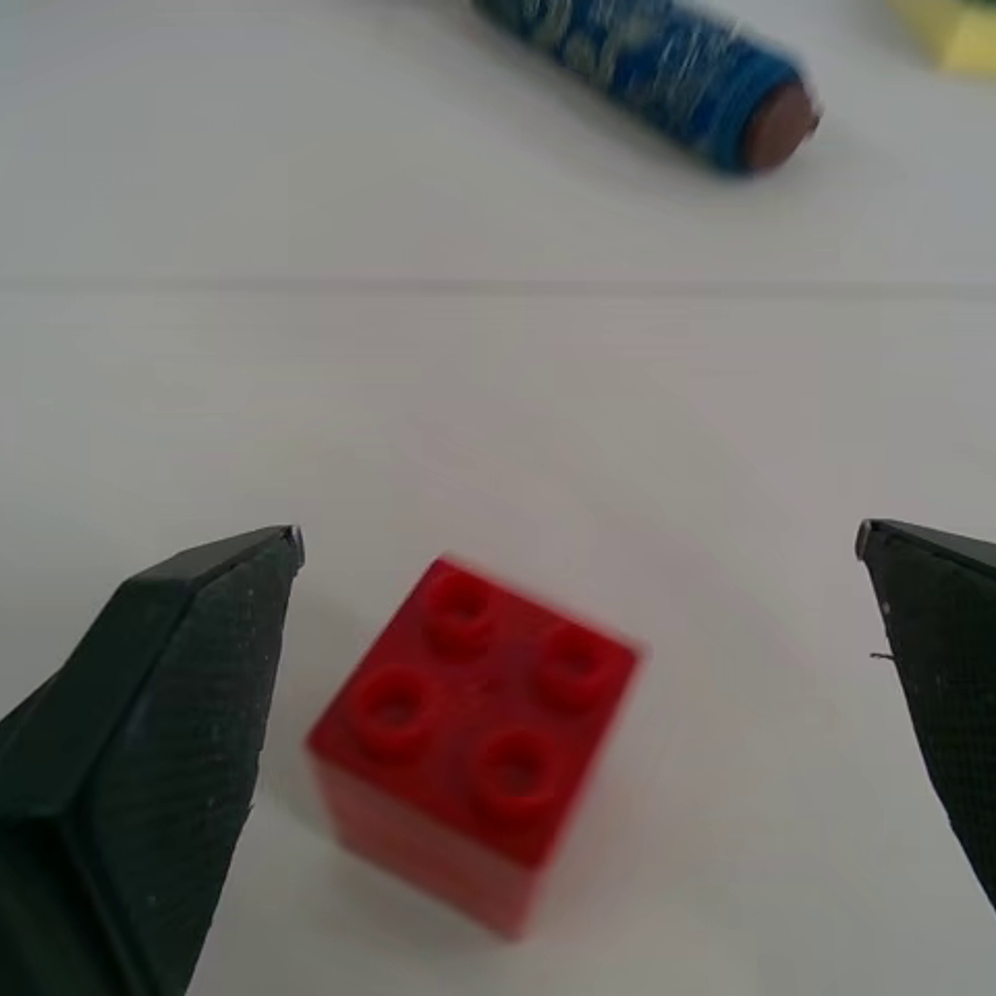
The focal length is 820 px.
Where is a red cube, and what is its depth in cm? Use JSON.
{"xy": [478, 735], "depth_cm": 10.4}
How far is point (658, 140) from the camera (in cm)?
28.5
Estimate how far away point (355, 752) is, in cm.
10.2
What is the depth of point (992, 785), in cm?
7.4
